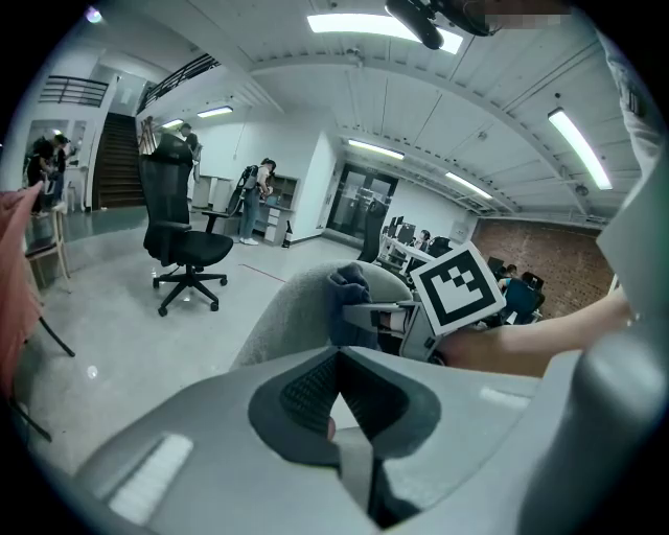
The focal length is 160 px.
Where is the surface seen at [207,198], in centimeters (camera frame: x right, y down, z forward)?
(-302.0, -166.9, 288.9)

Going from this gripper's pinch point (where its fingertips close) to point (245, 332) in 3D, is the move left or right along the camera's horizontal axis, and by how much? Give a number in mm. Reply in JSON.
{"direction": "left", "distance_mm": 625}

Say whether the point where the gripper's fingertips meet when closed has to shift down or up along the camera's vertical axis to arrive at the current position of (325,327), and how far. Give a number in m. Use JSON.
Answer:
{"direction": "down", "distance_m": 0.041}

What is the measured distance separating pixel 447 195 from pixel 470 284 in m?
5.368

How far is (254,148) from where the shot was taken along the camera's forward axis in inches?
104.02

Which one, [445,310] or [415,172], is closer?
[445,310]

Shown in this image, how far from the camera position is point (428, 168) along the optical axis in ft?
10.981

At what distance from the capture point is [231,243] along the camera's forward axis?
1.115m

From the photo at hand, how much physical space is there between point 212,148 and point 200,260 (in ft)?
13.840

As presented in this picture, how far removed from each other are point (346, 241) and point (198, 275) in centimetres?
426.4

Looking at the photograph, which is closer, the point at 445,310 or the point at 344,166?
the point at 445,310

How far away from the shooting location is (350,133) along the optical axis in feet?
9.462

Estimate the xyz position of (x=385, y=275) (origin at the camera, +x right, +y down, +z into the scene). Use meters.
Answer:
(0.090, 0.011, 0.287)

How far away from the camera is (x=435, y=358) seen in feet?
0.417

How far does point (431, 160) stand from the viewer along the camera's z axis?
2.749 m

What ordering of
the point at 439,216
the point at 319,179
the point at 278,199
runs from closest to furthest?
the point at 278,199
the point at 319,179
the point at 439,216

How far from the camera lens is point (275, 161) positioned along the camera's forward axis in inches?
104.39

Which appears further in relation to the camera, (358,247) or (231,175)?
(358,247)

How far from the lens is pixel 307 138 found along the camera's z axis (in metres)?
2.465

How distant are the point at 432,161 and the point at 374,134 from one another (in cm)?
139.9

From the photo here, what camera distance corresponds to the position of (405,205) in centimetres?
430.1

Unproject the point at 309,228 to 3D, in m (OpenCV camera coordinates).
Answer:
(-0.684, -1.042, 3.897)

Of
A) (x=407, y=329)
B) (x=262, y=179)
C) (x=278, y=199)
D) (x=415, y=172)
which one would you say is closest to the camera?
(x=407, y=329)

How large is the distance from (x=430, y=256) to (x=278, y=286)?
2054 millimetres

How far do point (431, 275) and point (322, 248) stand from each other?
3643 mm

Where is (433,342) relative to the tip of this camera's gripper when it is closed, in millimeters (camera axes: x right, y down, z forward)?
(81, 14, 15)

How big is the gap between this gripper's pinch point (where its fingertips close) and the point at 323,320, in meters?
0.138
